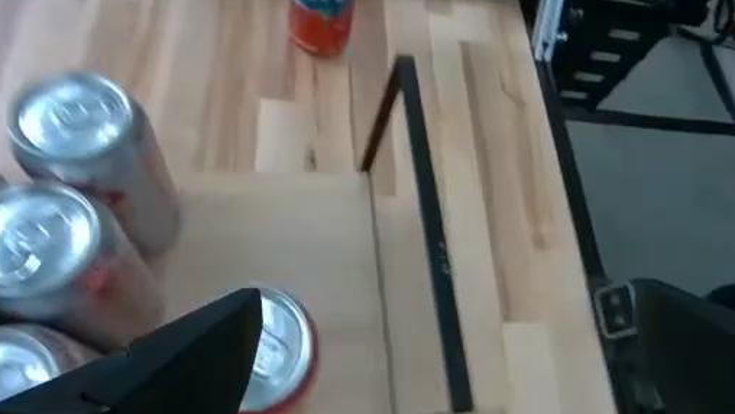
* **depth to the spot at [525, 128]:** 52 cm
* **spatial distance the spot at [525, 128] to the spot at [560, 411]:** 30 cm
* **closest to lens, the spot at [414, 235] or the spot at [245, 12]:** The spot at [414, 235]
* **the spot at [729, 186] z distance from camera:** 173 cm
